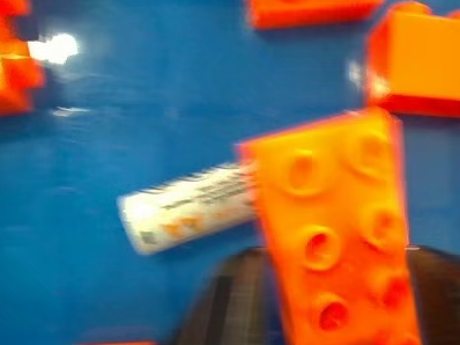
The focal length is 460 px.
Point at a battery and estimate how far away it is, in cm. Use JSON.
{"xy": [190, 207], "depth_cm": 11.6}
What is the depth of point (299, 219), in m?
0.097
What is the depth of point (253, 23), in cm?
12.6
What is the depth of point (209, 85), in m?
0.127
